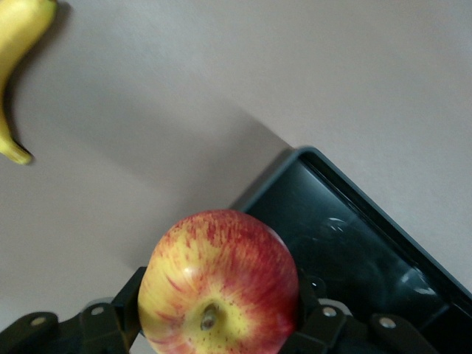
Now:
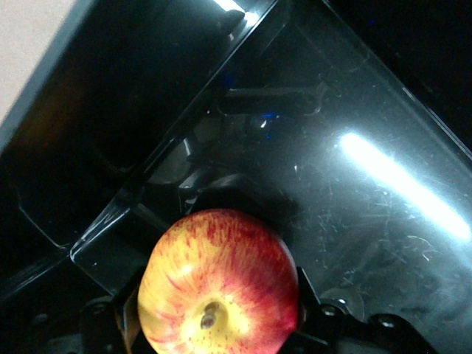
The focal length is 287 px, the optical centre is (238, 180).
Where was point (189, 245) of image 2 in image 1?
moved
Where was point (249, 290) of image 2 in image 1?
moved
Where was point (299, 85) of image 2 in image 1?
[290, 188]
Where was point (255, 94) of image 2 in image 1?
[271, 191]
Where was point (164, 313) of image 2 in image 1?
moved
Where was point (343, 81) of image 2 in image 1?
[309, 186]
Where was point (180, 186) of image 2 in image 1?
hidden
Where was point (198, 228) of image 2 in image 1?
moved
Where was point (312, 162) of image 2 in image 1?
[297, 220]
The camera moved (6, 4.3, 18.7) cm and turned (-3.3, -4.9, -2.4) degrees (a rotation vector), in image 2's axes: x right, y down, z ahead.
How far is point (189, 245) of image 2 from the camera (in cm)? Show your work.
Same point in image 1: it moved, so can't triangulate
Depth ≈ 11.4 cm
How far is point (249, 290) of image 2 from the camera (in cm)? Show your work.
Same point in image 1: it moved, so can't triangulate
Depth ≈ 11.0 cm
